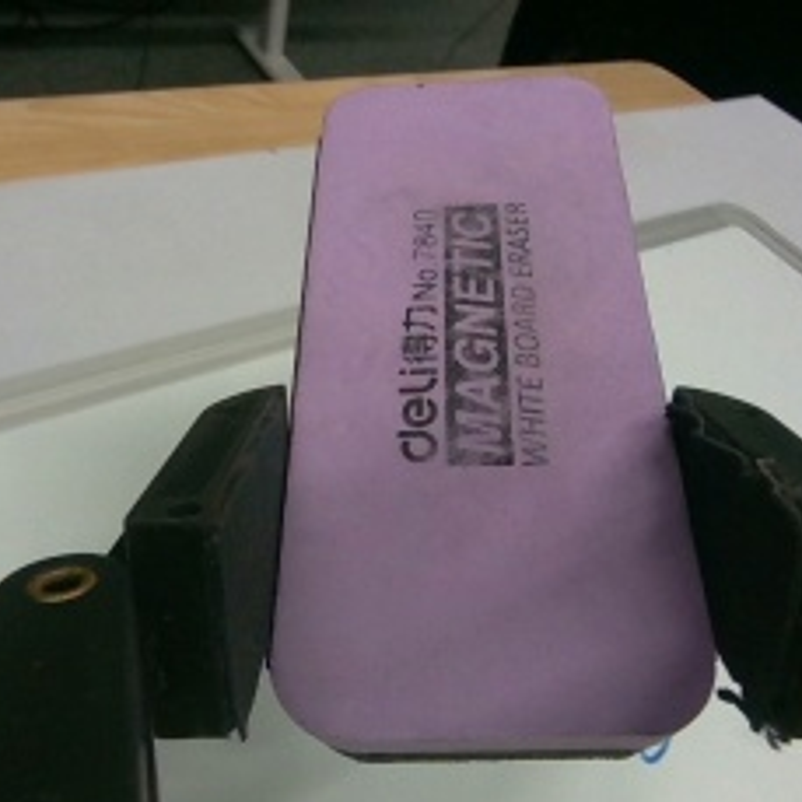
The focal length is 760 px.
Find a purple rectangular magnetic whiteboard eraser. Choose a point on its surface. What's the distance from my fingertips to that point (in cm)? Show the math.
Where the fingertips would meet: pixel (471, 471), depth ≈ 11.4 cm
Purple rectangular magnetic whiteboard eraser: pixel (492, 632), depth ≈ 8.1 cm
Forward = object depth - fingertip depth = 8.1 - 11.4 = -3.3 cm
Right of the fingertips ≈ -0.1 cm
Down from the fingertips ≈ 1.5 cm
Total distance = √(forward² + right² + down²) = √((-3.3)² + (-0.1)² + 1.5²) = 3.6 cm
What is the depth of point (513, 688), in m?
0.08
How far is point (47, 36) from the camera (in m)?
1.56
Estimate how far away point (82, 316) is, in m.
0.25
